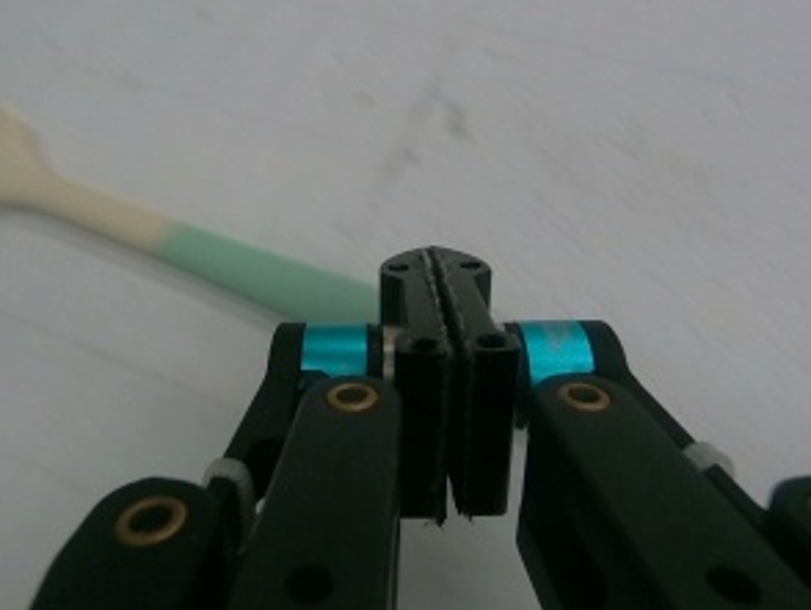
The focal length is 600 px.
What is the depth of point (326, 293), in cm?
12.9
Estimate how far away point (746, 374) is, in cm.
11.9
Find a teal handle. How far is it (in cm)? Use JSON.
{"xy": [307, 293], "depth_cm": 13.0}
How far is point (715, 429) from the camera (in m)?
0.113
